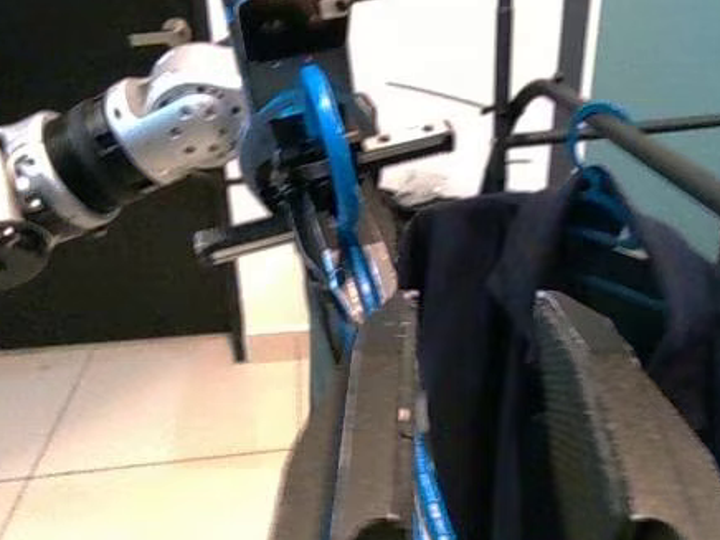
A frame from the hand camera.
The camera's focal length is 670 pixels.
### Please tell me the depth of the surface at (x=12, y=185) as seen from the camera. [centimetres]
35.0 centimetres

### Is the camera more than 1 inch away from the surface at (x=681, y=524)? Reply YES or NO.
YES

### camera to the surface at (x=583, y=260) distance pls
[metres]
0.502 metres

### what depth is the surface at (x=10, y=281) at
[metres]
0.369 metres

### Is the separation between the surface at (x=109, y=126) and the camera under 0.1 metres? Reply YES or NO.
NO

